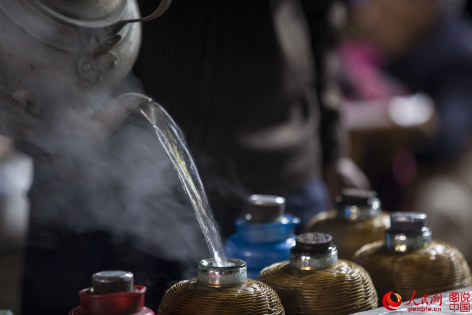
How long is it, the thermos cork cap near 112,282? (in inches) 1.6 inches
Need to know how long the glass bottle neck near 313,259 is before moving on. (in inches) 2.1 inches
Compute the depth of the stream of pouring water in camera coordinates. (in inches) 37.9 inches
how wide is the stream of pouring water, more than 0.4 inches? Write 1 for yes and 0 for no. 1
Depth-wise, the blue thermos flask near 262,234 or the glass bottle neck near 313,259: which comes first? the glass bottle neck
how big is the stream of pouring water lengthwise
(in inches) 7.9 inches
Report the depth value at the wicker-wrapped thermos flask near 352,221. (in inches) 45.7 inches
